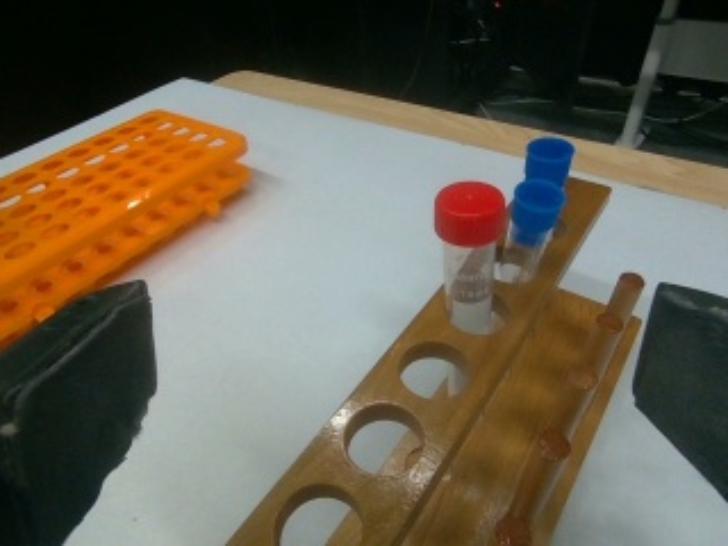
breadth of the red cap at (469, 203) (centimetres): 2.0
